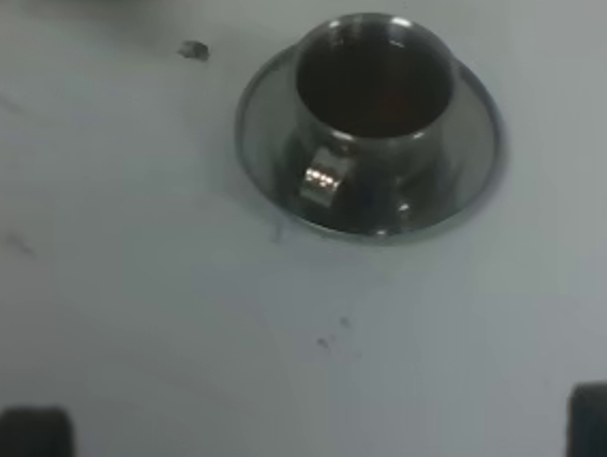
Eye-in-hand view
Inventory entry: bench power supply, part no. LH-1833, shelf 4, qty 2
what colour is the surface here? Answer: The surface is a pale greyish white.
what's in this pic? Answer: A shiny metal cup with dark liquid in it sits on a round metal saucer on a pale surface, with dark gripper tips at the bottom corners.
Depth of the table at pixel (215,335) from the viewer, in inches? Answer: 16.4 inches
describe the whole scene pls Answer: A wrist camera looks down at a pale, slightly marked surface with a shiny metal cup and saucer near the top. The cup has something dark inside, and a small dark bit lies to its left. Two dark gripper tips show at the bottom corners, and a blurry dark shape is cut off at the top left.
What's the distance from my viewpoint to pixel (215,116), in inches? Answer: 18.6 inches
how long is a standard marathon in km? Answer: About 42.2 km
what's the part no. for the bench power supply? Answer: LH-1833
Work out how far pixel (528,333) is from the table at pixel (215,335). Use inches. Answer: 4.0 inches
